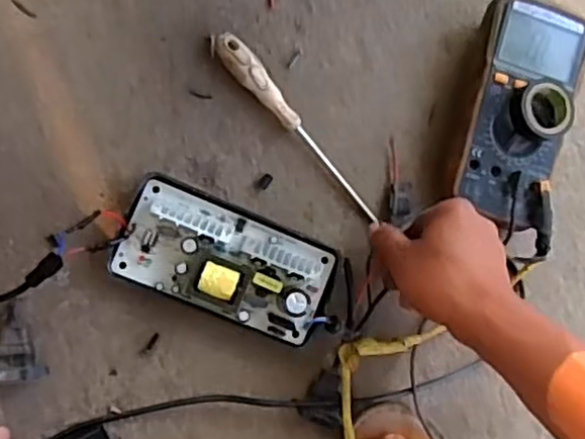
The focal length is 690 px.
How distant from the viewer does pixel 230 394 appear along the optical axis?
1.800 feet

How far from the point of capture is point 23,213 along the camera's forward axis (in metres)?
0.53

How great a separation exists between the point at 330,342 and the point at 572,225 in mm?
246

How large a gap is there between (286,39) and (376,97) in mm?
90

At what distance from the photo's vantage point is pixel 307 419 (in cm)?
54.7

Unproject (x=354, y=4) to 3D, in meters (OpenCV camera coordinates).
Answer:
(0.053, -0.184, 0.586)

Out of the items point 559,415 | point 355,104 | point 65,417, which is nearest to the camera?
point 559,415

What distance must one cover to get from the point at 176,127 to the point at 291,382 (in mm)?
225

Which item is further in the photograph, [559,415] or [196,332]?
[196,332]

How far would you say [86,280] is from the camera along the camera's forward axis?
0.54 meters

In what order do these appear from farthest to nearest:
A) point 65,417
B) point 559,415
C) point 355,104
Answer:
point 355,104 > point 65,417 > point 559,415

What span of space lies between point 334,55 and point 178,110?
0.14m

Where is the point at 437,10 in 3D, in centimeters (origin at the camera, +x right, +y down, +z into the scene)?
(12.7, -18.2, 59.7)

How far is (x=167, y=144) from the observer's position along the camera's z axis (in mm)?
555

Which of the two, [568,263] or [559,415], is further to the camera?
[568,263]

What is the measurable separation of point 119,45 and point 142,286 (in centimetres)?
19.3

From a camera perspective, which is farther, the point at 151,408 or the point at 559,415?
the point at 151,408

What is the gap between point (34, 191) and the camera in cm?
53.7

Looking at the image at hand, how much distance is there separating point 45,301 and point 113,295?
0.05 m

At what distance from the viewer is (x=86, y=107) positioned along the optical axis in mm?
547

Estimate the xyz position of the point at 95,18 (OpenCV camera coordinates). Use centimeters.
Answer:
(-15.7, -16.0, 55.1)

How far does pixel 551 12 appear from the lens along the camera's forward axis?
56.3 centimetres

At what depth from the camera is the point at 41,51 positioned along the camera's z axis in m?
0.54
